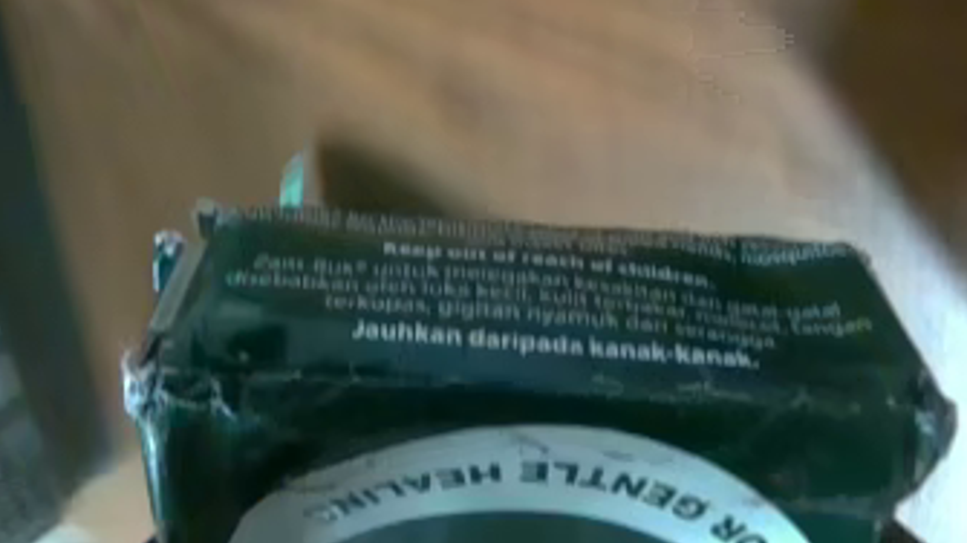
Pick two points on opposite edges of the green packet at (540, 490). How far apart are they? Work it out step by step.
True size ~ 5.3 cm
Opposite edges: (150, 488), (907, 492)
Apparent size = sqrt((907 - 150)**2 + (492 - 488)**2) = 757 px
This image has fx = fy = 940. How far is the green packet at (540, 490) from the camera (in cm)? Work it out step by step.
Depth = focal length * true size / apparent size = 940 * 5.3 / 757 = 6.6 cm
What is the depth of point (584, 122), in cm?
17.2
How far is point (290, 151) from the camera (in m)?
0.254
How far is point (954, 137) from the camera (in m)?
0.124
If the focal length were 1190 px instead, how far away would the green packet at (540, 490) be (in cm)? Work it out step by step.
Depth = focal length * true size / apparent size = 1190 * 5.3 / 757 = 8.3 cm
